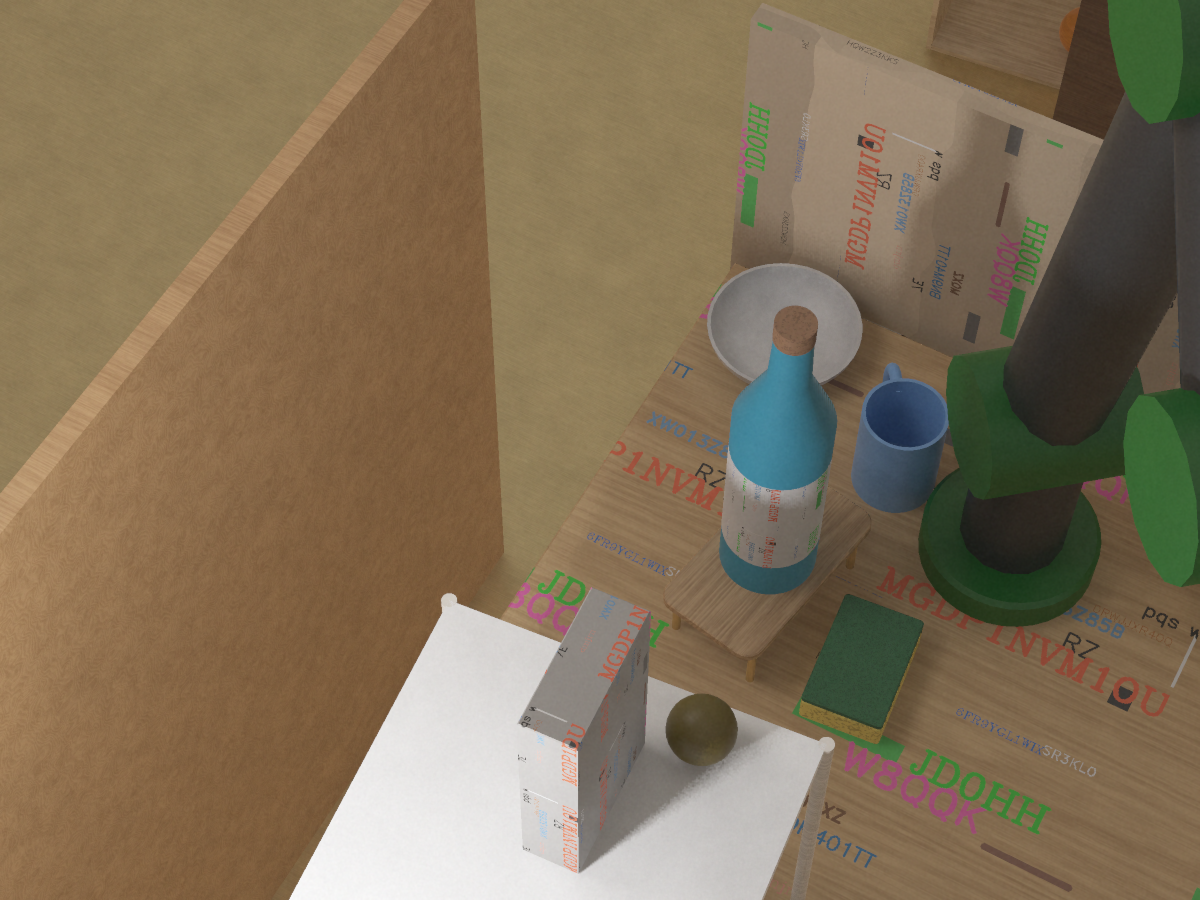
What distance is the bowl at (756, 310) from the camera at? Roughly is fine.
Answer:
2.1m
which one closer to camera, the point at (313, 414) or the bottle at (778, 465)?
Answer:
the bottle at (778, 465)
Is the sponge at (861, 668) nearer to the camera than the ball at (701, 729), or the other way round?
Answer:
the ball
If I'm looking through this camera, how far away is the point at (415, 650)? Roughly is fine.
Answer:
2.7m
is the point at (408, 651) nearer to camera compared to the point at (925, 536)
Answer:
no
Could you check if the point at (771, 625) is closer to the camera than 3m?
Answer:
yes
